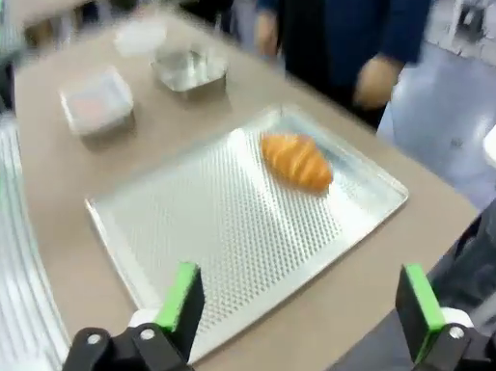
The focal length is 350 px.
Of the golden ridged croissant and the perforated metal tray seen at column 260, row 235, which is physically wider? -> The perforated metal tray
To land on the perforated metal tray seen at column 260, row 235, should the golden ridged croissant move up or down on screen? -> Down
